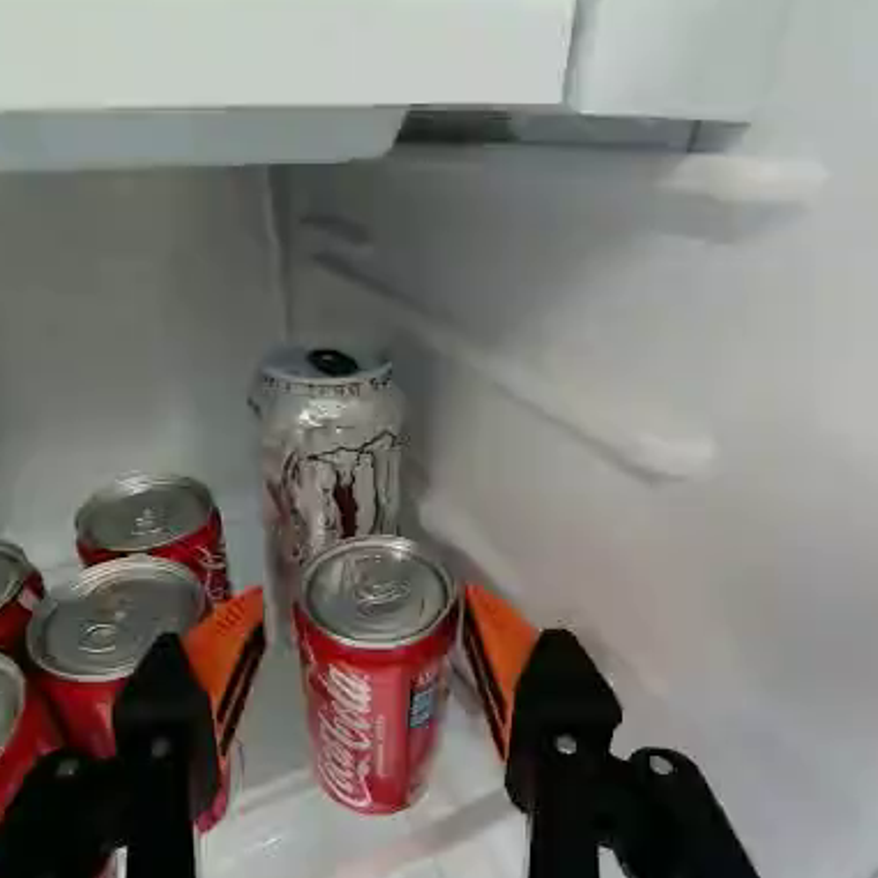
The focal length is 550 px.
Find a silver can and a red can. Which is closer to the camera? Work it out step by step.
Silver can: pixel (330, 432), depth ≈ 20.9 cm
Red can: pixel (374, 706), depth ≈ 18.1 cm
Comparison: 18.1 < 20.9
Answer: red can
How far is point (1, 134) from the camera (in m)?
0.077
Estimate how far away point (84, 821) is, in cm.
11.2
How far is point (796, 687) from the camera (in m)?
0.127
